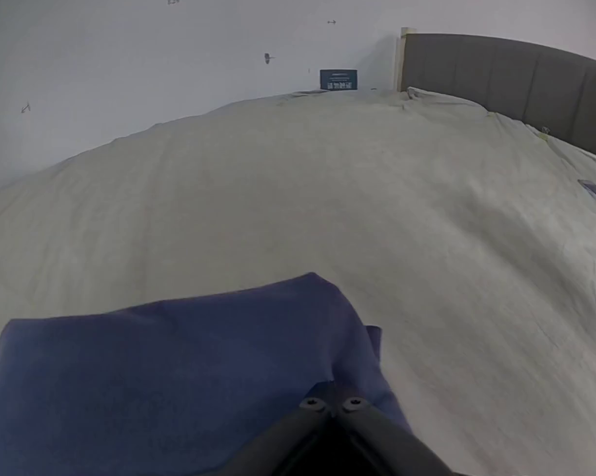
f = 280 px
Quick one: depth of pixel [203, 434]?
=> 10.5 centimeters
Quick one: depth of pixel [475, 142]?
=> 47.4 centimeters
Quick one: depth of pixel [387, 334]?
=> 16.2 centimeters
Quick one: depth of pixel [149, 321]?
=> 14.9 centimeters
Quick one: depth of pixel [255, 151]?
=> 43.4 centimeters
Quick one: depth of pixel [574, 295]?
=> 16.3 centimeters
